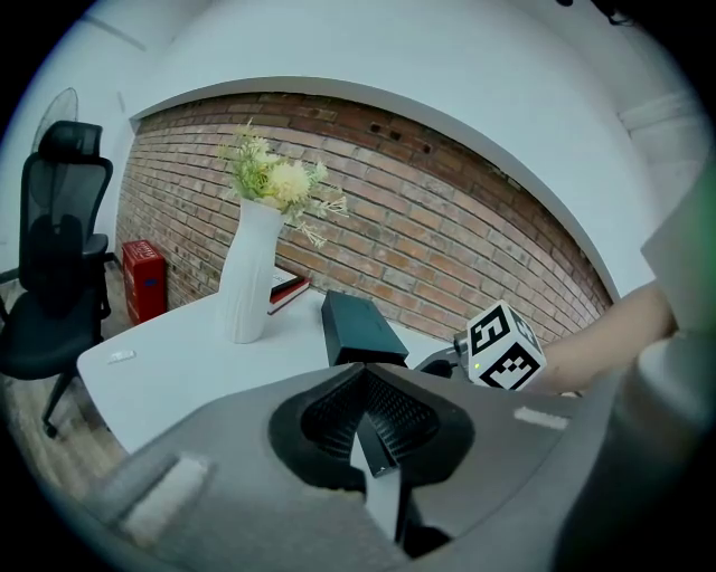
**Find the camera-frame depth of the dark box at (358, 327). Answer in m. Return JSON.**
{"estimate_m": 0.356}

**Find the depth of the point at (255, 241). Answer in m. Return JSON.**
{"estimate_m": 0.222}

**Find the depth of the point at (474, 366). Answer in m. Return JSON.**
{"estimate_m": 0.142}

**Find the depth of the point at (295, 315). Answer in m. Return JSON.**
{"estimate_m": 0.419}

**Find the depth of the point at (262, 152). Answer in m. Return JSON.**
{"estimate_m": 0.180}

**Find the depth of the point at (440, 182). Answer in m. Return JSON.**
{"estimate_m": 0.500}

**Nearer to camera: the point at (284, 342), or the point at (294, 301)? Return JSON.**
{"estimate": "point at (284, 342)"}

